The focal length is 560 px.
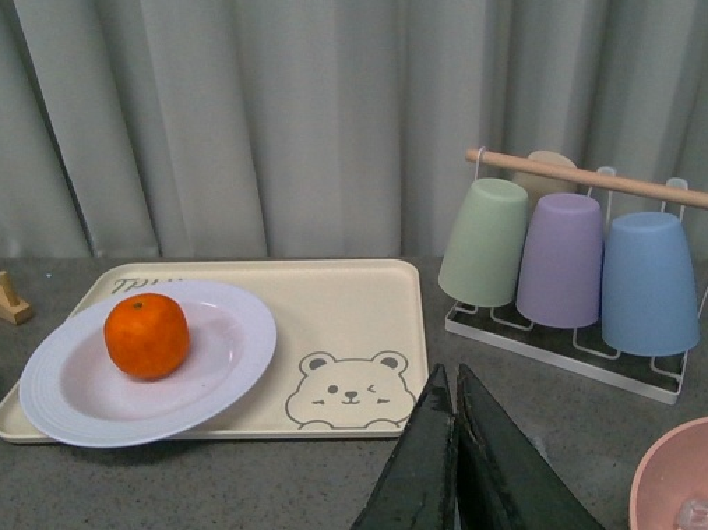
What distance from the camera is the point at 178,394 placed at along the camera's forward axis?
0.517 meters

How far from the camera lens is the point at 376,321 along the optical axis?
60.2 cm

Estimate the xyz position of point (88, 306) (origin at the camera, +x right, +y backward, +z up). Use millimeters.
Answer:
(-301, -651, -47)

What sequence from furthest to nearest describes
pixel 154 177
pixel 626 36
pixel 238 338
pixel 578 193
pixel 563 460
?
pixel 154 177 → pixel 626 36 → pixel 238 338 → pixel 578 193 → pixel 563 460

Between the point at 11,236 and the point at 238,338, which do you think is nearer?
the point at 238,338

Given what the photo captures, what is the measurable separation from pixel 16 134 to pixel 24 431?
354 mm

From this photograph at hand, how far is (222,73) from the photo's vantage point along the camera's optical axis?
1.982ft

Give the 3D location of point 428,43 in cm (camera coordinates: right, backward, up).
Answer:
(8.2, -60.6, 24.6)

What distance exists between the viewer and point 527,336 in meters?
0.554

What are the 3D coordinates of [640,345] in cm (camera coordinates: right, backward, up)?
(23.8, -44.8, -6.7)

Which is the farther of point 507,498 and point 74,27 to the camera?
point 74,27

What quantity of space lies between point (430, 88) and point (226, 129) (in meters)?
0.237

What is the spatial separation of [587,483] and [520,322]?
188 mm

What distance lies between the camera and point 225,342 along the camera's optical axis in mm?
575

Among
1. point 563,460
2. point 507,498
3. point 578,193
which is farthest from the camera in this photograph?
point 578,193

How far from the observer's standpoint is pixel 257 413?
0.494 m

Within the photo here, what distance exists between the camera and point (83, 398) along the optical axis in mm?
503

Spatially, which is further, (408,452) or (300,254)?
(300,254)

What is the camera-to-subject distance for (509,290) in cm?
52.0

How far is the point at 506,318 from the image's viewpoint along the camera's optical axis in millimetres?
578

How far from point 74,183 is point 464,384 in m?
0.687

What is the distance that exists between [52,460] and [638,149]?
680 mm

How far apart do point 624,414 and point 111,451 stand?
17.22 inches
